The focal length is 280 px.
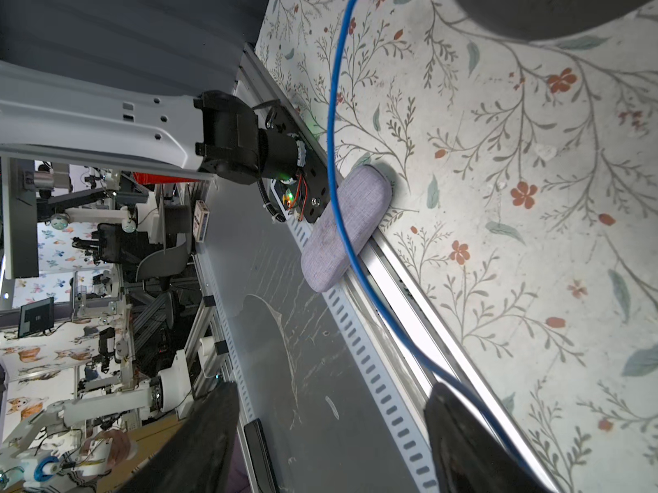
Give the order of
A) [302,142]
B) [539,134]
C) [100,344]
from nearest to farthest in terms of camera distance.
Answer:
[539,134] → [302,142] → [100,344]

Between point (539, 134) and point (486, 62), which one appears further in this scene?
point (486, 62)

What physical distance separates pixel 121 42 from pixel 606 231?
2.260 feet

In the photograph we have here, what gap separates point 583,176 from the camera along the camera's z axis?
0.586 ft

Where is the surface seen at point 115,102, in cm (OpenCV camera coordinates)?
(-19.9, -12.6, 25.9)

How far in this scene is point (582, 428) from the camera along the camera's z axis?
0.602ft

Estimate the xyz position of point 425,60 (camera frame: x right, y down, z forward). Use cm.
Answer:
(9.3, -16.8, 26.0)

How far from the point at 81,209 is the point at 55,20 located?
0.820 m

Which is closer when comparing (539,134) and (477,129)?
(539,134)

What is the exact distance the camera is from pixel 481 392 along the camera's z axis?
233mm

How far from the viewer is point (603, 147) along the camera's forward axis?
0.171 metres

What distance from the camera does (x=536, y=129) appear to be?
19.6 cm

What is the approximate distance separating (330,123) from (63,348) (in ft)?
13.569

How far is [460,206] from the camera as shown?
240mm

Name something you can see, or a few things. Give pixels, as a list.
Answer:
- thin blue wire [330,132]

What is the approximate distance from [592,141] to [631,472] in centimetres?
19.2

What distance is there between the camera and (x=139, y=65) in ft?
1.665

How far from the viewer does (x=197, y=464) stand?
74 millimetres
